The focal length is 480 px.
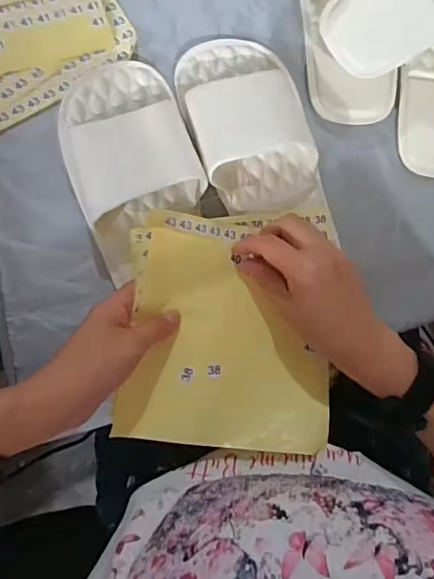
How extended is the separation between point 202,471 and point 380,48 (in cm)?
36.9

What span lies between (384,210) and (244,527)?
28.9 cm

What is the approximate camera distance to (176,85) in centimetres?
40.3

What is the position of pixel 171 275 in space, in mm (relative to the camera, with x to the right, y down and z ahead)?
(-35, -12, 381)

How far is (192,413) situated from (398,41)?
34.7 cm

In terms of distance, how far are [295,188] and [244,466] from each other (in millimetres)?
230

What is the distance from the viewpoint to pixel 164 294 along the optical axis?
1.244ft

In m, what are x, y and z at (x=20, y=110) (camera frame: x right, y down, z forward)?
(-0.161, -0.148, 0.396)

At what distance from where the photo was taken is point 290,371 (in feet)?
1.310

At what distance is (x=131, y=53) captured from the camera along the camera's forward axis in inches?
15.88

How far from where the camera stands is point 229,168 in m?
0.400

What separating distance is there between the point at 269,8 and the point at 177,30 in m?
0.087

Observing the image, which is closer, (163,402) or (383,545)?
(383,545)

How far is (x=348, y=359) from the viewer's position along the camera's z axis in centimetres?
35.0

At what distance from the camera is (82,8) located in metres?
0.395

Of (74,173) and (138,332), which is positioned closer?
(138,332)

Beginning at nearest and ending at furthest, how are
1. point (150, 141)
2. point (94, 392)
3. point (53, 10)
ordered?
point (94, 392)
point (150, 141)
point (53, 10)

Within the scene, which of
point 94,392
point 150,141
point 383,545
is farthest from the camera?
point 150,141

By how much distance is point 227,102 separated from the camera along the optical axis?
1.250 ft

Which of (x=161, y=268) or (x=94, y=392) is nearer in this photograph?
(x=94, y=392)

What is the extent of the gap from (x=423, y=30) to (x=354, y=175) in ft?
0.426

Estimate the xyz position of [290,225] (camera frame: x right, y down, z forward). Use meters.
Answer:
(0.057, -0.050, 0.368)

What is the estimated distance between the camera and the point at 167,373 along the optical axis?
1.260 ft
